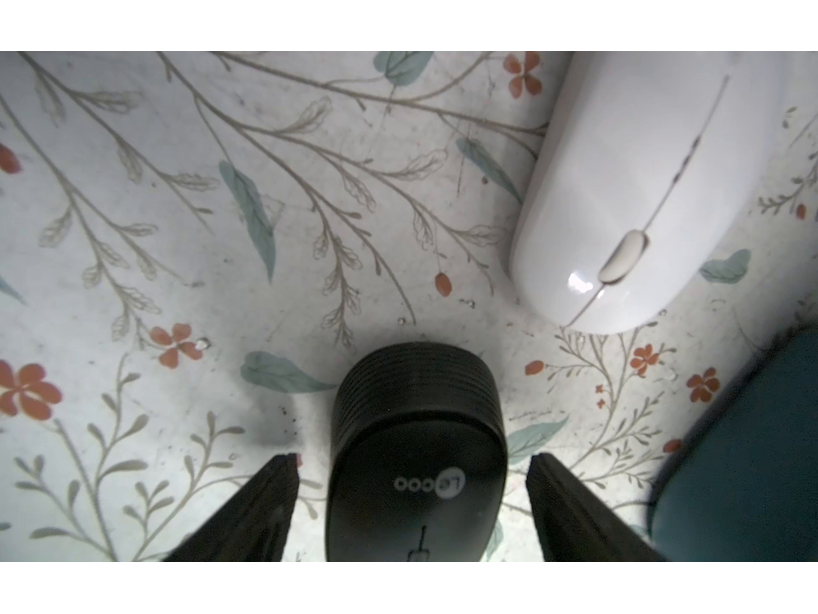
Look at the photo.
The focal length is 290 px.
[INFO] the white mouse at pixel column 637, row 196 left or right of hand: Right.
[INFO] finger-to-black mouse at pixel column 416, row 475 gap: 0.7 inches.
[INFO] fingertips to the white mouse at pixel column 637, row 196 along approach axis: 0.8 inches.
